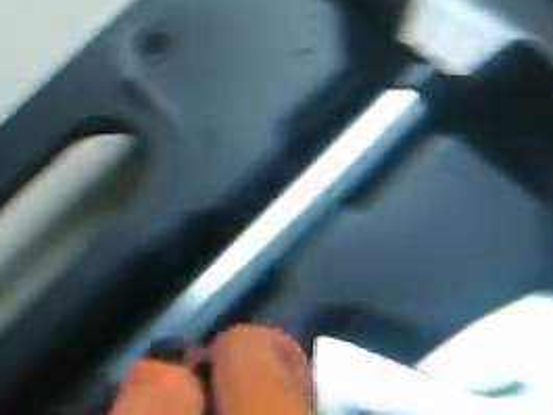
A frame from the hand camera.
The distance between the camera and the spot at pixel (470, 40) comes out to 218 mm.
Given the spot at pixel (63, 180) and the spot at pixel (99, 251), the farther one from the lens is the spot at pixel (63, 180).
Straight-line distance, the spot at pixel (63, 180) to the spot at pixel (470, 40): 100 mm.
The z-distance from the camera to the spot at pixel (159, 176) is 212 mm.
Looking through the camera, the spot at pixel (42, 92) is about 223 mm away.
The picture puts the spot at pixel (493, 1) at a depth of 218 mm.
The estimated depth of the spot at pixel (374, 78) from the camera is 219 mm.
